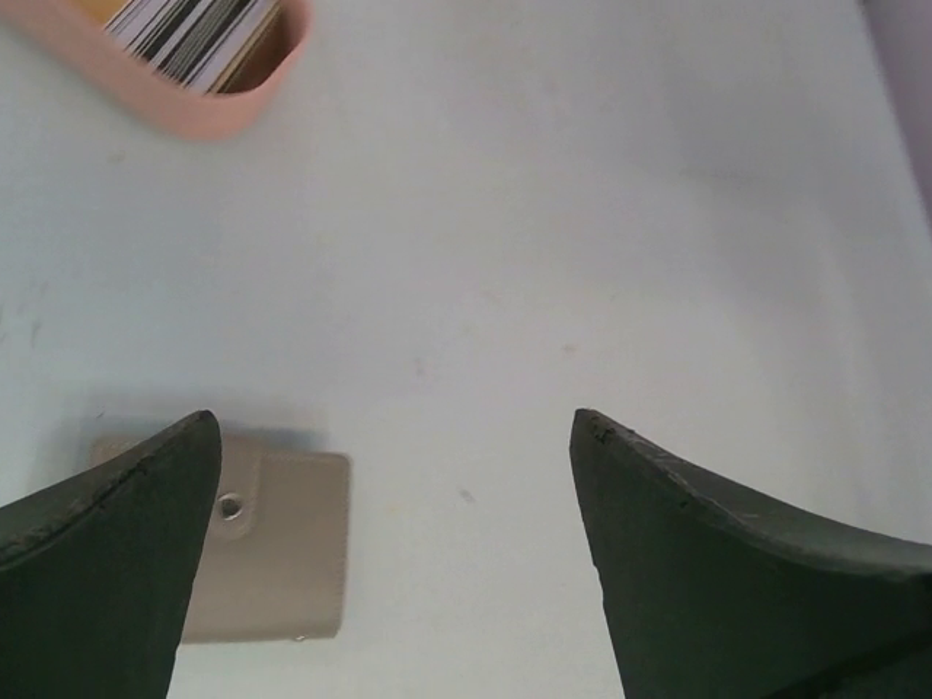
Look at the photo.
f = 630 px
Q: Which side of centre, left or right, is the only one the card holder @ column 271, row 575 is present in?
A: Left
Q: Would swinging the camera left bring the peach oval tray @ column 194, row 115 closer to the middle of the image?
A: Yes
